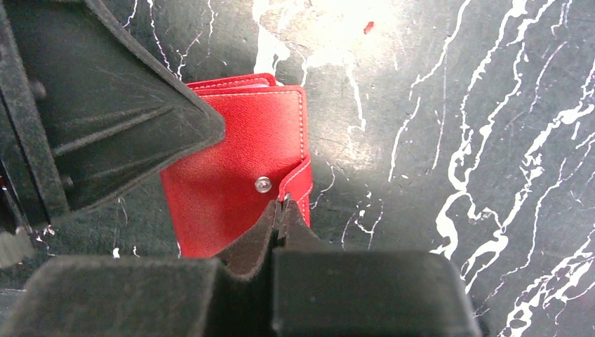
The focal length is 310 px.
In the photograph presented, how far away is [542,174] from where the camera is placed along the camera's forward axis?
0.206 meters

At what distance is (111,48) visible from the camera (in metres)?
0.097

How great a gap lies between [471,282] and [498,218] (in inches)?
2.24

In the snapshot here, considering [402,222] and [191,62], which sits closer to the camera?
[191,62]

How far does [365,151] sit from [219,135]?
88 mm

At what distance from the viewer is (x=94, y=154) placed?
0.343 ft

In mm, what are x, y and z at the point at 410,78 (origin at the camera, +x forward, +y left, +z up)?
(173, -64, 53)

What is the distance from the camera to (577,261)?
239mm

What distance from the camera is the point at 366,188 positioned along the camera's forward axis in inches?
7.71

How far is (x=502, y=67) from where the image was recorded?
0.580 feet

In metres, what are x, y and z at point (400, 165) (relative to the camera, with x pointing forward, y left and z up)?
(0.193, -0.065, 0.004)

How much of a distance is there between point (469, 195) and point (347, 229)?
8.6cm

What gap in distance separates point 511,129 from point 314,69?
0.133 m

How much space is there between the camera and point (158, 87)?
4.50 inches

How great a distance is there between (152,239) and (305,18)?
16.0 centimetres

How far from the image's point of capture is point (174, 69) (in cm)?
15.9

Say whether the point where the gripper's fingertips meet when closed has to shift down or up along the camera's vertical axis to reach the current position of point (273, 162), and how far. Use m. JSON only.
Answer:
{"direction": "up", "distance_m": 0.022}

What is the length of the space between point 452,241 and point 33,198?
0.766 ft

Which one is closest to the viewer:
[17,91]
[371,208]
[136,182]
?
[17,91]

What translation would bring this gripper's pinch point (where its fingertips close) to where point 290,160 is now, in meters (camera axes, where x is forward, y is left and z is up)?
(0.013, -0.004, 0.024)

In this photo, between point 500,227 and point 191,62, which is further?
point 500,227

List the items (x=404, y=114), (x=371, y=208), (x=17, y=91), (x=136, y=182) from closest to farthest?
(x=17, y=91), (x=136, y=182), (x=404, y=114), (x=371, y=208)

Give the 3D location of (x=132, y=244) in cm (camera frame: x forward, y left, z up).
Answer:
(19.3, 10.6, -4.7)

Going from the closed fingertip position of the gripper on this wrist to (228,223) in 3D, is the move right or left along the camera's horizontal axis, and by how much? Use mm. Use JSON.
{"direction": "left", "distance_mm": 31}

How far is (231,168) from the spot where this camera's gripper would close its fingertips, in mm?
35

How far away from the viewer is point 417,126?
18.5cm

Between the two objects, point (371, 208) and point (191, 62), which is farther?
point (371, 208)
